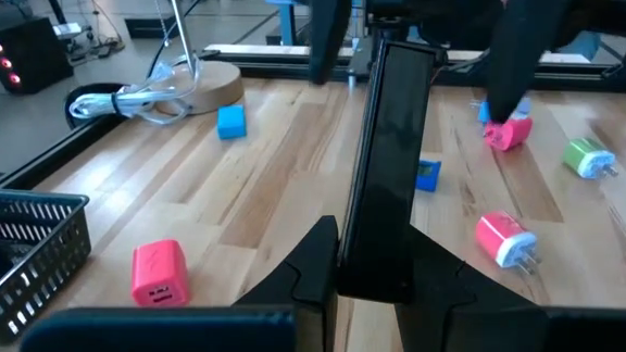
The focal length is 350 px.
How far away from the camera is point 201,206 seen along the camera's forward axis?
35.3 centimetres

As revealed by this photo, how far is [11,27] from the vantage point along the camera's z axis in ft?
8.414

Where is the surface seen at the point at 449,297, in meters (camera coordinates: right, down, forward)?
(0.024, 0.021, 0.060)

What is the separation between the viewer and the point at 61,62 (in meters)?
2.970

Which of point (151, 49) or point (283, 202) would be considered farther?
point (151, 49)

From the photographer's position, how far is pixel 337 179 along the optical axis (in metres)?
0.375

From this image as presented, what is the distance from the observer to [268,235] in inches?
12.41

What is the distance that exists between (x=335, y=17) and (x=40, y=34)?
11.677ft

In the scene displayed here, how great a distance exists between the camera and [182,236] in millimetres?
321

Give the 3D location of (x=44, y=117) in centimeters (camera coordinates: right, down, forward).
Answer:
(-178.1, -38.5, 239.4)

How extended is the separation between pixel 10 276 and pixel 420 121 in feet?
0.892

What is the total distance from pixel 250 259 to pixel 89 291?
125 millimetres

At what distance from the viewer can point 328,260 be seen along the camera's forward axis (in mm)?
76

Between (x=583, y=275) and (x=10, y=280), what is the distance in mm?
401

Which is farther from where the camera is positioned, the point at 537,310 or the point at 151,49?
the point at 151,49

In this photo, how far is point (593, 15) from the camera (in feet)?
0.466

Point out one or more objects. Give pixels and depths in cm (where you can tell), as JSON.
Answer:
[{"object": "coiled cable", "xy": [141, 98]}, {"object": "flat black bar", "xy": [389, 143], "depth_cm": 8.3}]

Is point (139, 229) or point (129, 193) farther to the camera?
point (129, 193)
